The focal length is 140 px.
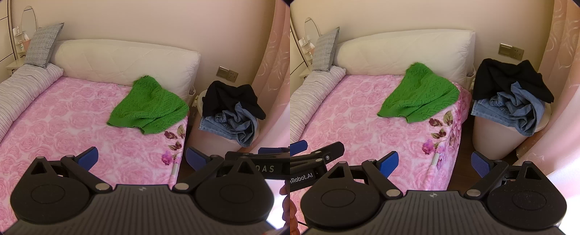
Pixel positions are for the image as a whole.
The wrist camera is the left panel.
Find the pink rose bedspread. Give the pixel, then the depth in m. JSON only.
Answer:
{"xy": [72, 126], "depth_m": 0.594}

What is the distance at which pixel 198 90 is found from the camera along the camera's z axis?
97.2 centimetres

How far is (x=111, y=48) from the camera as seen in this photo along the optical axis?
75.9 centimetres

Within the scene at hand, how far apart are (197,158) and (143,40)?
914 mm

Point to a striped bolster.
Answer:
(23, 91)

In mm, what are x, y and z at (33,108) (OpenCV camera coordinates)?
(-725, -48, 665)

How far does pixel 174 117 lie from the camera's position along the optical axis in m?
0.628

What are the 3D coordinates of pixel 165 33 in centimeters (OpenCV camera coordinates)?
(14.5, -54.6, 76.6)

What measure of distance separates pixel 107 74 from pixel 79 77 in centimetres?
24.6

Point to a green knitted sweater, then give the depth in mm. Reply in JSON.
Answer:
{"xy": [148, 109], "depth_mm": 627}

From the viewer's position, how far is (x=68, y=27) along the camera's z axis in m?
0.824

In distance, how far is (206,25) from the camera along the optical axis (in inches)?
25.59

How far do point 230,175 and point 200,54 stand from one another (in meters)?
0.892

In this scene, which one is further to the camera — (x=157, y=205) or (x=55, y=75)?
(x=55, y=75)

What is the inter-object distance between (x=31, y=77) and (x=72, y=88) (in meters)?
0.356

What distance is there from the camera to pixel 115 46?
29.86 inches

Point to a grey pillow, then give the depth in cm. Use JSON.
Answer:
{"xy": [43, 45], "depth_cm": 72.8}

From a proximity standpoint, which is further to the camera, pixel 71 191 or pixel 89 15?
pixel 89 15

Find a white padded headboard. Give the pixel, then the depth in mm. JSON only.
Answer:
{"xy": [127, 61], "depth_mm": 758}

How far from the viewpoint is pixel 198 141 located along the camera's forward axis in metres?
0.796

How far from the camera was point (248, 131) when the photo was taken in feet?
1.678

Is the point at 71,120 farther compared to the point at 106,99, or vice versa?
the point at 106,99
